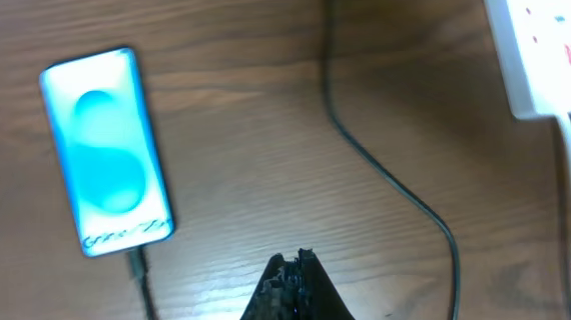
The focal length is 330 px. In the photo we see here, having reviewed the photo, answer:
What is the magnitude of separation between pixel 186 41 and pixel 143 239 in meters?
0.164

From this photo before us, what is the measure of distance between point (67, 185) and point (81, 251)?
0.180 feet

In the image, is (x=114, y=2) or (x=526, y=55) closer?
(x=526, y=55)

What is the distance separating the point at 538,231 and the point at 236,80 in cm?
27.5

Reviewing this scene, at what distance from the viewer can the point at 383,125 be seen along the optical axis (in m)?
0.267

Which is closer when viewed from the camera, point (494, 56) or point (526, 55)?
point (526, 55)

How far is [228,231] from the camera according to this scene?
0.862ft

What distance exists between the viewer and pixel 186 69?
0.877 ft

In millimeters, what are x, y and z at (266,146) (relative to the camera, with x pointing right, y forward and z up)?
(-15, 266, 11)

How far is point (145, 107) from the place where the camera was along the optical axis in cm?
26.3

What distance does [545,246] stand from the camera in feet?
0.855

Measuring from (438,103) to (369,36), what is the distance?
3.14 inches

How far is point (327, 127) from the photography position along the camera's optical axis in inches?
10.50

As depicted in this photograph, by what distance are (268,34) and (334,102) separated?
0.078 metres

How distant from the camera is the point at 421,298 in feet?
0.857

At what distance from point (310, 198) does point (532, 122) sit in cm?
19.5

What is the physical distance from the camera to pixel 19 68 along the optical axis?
265 mm

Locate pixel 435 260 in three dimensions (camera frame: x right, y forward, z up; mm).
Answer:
(122, 262, -82)

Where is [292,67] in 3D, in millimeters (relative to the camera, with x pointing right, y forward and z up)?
(5, 268, 76)

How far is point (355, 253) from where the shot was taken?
0.862 ft
